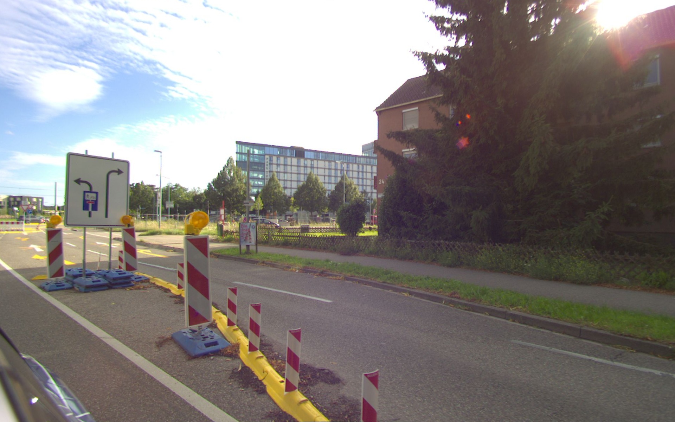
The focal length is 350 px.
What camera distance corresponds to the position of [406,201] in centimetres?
1820

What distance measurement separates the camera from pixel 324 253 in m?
14.2

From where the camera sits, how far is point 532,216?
11.5 metres

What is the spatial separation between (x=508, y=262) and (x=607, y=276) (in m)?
2.08

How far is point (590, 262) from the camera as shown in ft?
25.6

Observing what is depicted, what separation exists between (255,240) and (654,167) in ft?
42.4

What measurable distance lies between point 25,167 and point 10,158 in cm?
30

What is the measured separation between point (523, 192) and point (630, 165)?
3.20 metres

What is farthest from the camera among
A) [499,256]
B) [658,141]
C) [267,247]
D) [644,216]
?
[267,247]

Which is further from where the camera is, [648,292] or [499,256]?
[499,256]

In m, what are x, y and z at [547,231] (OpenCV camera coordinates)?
(6.29, 0.61, 10.25)

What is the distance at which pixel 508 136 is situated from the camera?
40.4 feet

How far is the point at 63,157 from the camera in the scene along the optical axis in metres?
7.97

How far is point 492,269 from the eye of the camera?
9293mm

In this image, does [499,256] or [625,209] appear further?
[625,209]

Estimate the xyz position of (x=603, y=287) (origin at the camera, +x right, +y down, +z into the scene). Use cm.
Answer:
(562, 155, 726)

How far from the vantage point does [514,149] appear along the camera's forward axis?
12.5 metres

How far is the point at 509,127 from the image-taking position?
39.5ft

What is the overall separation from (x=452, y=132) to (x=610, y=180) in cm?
516

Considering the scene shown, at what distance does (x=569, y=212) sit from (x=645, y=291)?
4.32m

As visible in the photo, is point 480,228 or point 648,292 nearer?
point 648,292

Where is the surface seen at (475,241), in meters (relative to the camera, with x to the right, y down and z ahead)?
(4.80, 1.03, 11.72)

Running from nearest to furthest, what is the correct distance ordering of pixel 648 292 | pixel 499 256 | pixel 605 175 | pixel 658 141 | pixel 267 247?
pixel 648 292 < pixel 499 256 < pixel 658 141 < pixel 605 175 < pixel 267 247
